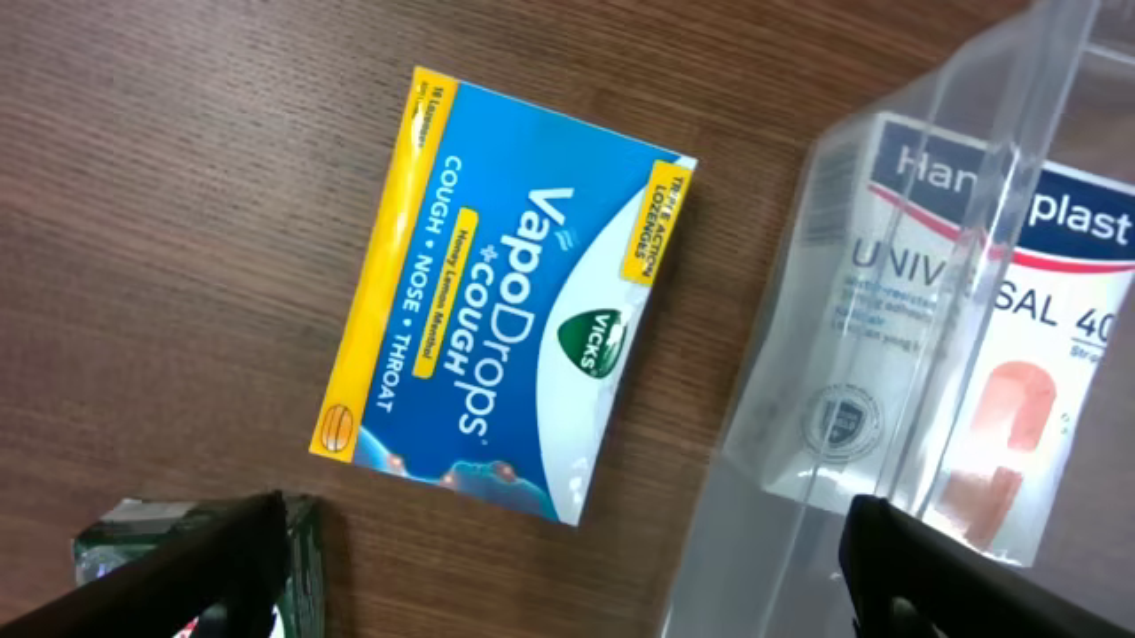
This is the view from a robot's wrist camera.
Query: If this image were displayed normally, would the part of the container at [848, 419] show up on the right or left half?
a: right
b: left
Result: a
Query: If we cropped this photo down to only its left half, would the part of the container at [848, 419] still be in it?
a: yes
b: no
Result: b
